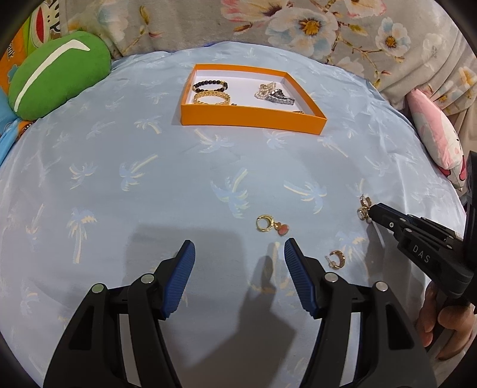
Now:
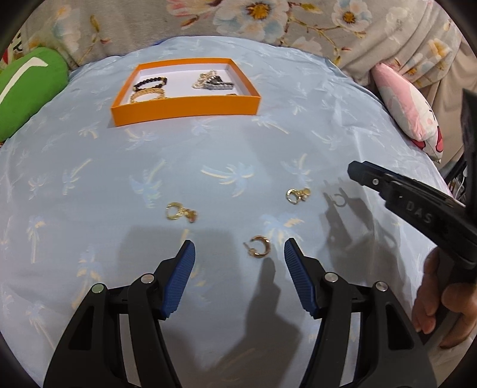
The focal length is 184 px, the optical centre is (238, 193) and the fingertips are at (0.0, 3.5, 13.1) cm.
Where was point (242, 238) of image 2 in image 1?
[323, 252]
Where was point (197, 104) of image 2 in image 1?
[266, 116]
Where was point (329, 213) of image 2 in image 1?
[383, 234]
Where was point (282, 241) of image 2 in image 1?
[351, 256]
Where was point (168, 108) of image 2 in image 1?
[238, 115]
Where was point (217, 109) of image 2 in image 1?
[285, 125]
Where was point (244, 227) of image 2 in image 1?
[324, 242]
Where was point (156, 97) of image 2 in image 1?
[222, 101]
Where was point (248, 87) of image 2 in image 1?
[311, 106]
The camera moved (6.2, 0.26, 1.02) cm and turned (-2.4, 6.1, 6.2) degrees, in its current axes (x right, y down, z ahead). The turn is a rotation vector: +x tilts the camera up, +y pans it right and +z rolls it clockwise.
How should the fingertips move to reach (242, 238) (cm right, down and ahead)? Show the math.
Match in image 1: (323, 252)
Lens distortion: too large to triangulate
Depth by eye ≈ 14.4 cm
Right of the camera = (x − centre x) × depth ÷ focal length = (242 − 238) × 14.4 ÷ 184 = 0.3 cm
Down from the camera = (y − centre y) × depth ÷ focal length = (238 − 193) × 14.4 ÷ 184 = 3.5 cm
Offset = (right, down, depth) − fingertips = (0.3, 3.5, 14.4) − (0.0, 3.5, 13.1) = (0.3, 0.0, 1.3) cm
Would the fingertips close on that exact spot? maybe
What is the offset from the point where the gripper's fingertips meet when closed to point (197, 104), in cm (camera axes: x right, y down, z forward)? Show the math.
Match in image 1: (266, 116)
Lens distortion: too large to triangulate
Depth by eye ≈ 21.6 cm
Right of the camera ≈ -5.4 cm
Down from the camera ≈ -11.7 cm
Offset = (right, down, depth) − fingertips = (-5.4, -11.7, 21.6) − (0.0, 3.5, 13.1) = (-5.4, -15.2, 8.5) cm
Would the fingertips close on that exact spot? no
